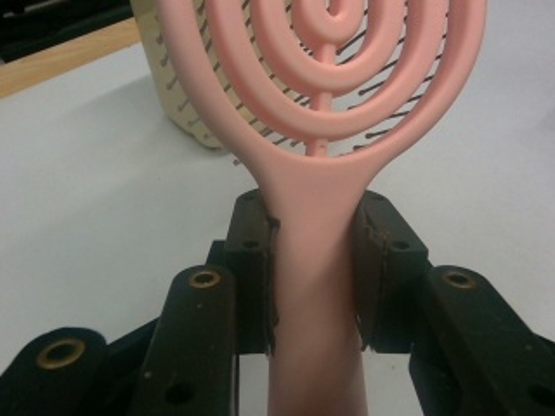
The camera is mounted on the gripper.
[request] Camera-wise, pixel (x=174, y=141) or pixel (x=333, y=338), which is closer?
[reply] Pixel (x=333, y=338)
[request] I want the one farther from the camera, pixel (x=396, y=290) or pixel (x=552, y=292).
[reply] Pixel (x=552, y=292)
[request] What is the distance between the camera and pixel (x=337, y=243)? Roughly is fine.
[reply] 77 millimeters
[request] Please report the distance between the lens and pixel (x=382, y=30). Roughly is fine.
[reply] 79 millimeters
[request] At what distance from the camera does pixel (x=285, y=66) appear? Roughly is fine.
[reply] 68 millimeters
